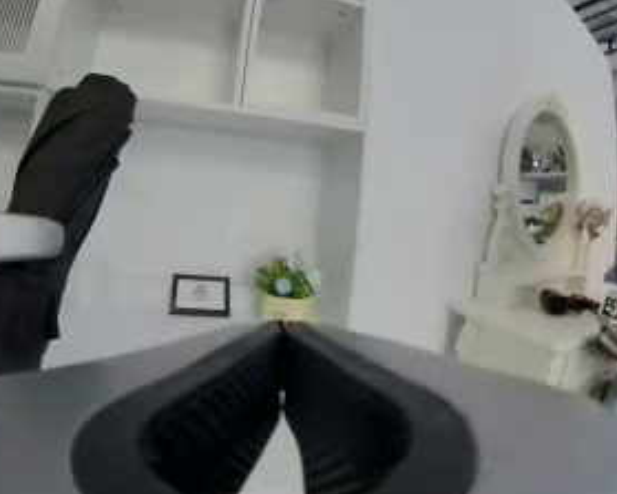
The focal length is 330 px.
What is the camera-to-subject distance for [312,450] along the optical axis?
107 millimetres

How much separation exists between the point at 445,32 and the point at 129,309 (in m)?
1.38

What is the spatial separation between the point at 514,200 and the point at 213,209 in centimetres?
108.6

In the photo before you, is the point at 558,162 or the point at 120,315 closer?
the point at 120,315

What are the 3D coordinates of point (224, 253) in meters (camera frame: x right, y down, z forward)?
(-0.227, 0.023, 0.904)

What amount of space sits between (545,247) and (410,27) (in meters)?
1.07

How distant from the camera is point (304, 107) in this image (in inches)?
35.31

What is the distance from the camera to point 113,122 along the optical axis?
201 mm

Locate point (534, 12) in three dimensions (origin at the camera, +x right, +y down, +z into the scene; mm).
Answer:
(1145, -1066, 1190)

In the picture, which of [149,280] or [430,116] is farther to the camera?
[430,116]

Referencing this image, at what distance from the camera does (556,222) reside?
1.39 metres

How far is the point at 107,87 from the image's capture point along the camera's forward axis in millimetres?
202

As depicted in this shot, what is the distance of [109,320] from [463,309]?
1.09 metres

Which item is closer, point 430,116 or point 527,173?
point 430,116

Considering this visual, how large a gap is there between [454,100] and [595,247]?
3.419 feet

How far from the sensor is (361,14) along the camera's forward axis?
672 millimetres

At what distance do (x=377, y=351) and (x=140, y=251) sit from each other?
86.1 cm

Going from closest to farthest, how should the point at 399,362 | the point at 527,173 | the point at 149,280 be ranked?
the point at 399,362 < the point at 149,280 < the point at 527,173

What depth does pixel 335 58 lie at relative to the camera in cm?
82.7

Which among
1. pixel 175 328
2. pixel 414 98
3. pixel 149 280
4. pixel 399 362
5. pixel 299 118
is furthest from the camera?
pixel 414 98

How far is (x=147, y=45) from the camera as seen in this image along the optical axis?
717mm

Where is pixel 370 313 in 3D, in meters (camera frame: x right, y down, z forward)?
(0.198, 0.217, 1.097)

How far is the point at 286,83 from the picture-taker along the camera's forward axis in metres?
0.87
